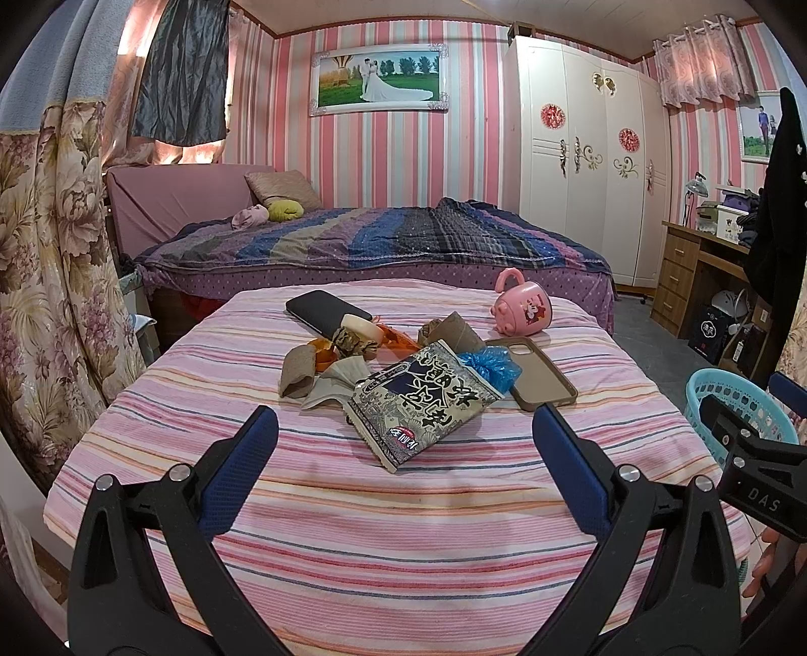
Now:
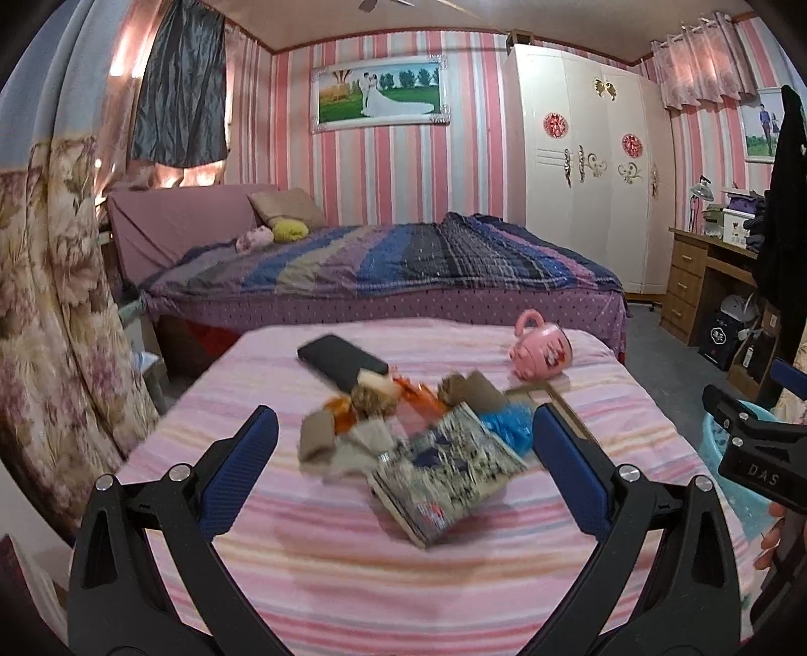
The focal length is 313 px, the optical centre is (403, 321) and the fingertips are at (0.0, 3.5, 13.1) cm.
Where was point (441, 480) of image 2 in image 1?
[414, 404]
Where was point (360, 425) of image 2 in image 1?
[340, 361]
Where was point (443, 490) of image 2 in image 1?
[416, 414]
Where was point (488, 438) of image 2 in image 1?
[463, 368]
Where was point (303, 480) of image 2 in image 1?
[280, 411]
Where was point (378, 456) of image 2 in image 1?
[354, 386]
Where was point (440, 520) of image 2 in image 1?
[411, 441]
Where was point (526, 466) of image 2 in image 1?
[501, 397]
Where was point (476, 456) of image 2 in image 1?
[449, 383]
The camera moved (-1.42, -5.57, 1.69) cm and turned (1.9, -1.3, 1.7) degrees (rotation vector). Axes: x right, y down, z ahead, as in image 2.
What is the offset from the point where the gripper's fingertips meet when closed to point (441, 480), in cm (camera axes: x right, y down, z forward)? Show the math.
In image 1: (414, 404)
Lens distortion: too large to triangulate
Depth by eye ≈ 23.9 cm
Right of the camera ≈ 3.2 cm
Down from the camera ≈ 13.5 cm
From the fingertips = (right, down, depth) − fingertips = (3.2, 13.5, 23.9) − (0.0, 3.5, 13.1) = (3.2, 10.0, 10.8) cm
Between the fingers? no
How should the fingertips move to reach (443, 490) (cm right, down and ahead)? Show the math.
In image 1: (416, 414)
Lens distortion: too large to triangulate
Depth by eye ≈ 23.1 cm
Right of the camera ≈ 3.4 cm
Down from the camera ≈ 14.1 cm
From the fingertips = (right, down, depth) − fingertips = (3.4, 14.1, 23.1) − (0.0, 3.5, 13.1) = (3.4, 10.6, 10.0) cm
Between the fingers? no
